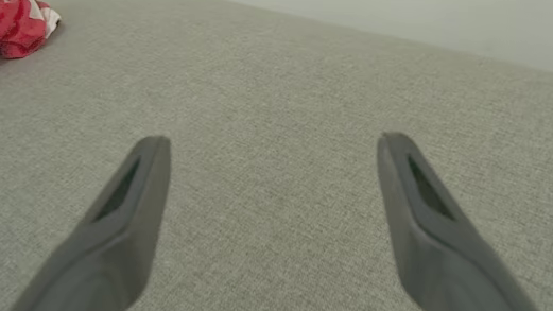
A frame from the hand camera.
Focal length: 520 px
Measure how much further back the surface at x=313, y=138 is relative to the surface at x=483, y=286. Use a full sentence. Relative to the camera, the surface at x=313, y=138 is deeper than the surface at x=483, y=286 by 19.9 cm.
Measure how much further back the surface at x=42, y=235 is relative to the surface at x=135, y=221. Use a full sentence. Relative to the camera, the surface at x=42, y=235 is deeper than the surface at x=135, y=221 by 15.3 cm.
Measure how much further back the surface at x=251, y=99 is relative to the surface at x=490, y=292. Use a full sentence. Relative to the camera, the surface at x=251, y=99 is deeper than the surface at x=490, y=292 by 23.8 cm.
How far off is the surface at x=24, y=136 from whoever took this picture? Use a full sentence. The surface at x=24, y=136 lies at roughly 30.7 cm from the camera.
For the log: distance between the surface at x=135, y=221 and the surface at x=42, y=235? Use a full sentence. A straight line from the surface at x=135, y=221 to the surface at x=42, y=235 would be 17.6 cm long.
